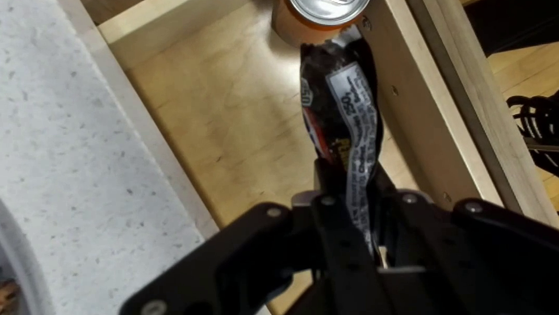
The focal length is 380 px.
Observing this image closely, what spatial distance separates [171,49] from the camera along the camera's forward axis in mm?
318

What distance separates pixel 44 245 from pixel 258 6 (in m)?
0.237

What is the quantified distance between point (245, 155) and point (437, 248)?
25.1cm

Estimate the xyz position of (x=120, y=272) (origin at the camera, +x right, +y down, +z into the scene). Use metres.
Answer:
(-0.076, 0.055, 0.185)

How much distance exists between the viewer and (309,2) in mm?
220

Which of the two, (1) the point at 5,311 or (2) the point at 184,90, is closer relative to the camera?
(1) the point at 5,311

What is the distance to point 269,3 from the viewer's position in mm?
319

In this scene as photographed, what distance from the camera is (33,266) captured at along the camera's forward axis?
0.181 metres

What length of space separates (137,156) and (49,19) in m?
0.071

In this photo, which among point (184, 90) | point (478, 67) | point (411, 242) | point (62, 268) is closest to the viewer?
point (411, 242)

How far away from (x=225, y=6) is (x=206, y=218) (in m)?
0.172

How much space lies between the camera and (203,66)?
1.058 ft

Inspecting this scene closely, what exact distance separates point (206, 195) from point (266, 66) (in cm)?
12.5

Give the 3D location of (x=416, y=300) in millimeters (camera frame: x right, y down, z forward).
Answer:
(30, 31, 86)

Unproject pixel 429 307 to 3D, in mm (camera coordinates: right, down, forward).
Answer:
(32, 32, 84)

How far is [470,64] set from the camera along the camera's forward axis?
22.9 cm

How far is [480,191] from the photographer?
260mm

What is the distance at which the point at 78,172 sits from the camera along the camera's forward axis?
0.177 m

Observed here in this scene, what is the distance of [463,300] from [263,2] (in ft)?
0.963

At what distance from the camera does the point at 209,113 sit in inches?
12.94

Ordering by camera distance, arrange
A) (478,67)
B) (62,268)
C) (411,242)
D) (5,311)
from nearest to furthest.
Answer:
(411,242) → (5,311) → (62,268) → (478,67)

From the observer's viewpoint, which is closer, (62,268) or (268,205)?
(268,205)

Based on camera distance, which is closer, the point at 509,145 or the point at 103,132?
the point at 103,132
